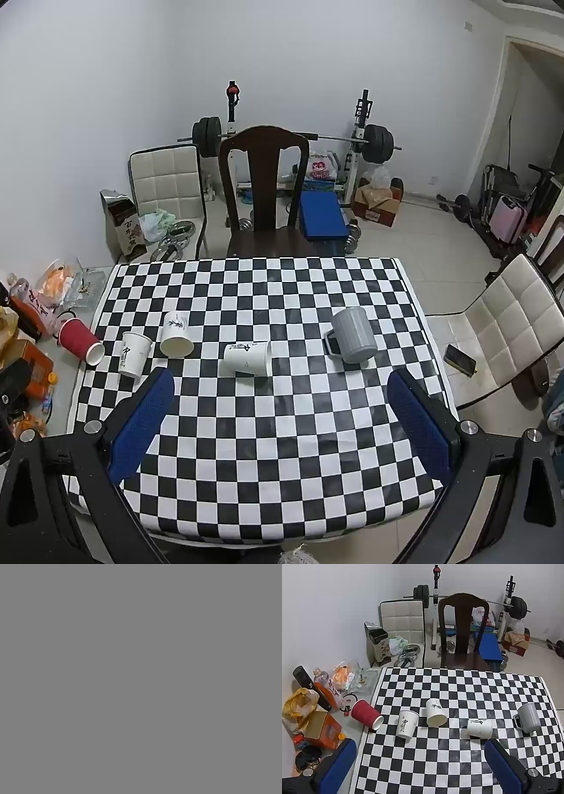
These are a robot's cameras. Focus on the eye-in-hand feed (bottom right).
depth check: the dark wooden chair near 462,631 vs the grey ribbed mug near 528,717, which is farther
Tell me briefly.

Farther: the dark wooden chair

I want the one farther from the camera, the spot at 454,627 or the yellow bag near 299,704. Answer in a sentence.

The farther one is the spot at 454,627.

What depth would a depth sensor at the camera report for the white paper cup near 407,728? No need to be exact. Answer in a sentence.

I'd estimate 49 cm.

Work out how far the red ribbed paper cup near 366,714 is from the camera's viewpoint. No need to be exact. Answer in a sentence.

The depth is 52 cm.

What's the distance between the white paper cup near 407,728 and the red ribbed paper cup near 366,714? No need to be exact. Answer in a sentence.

My estimate is 16 cm.

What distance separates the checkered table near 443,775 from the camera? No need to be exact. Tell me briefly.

Somewhere near 42 cm.

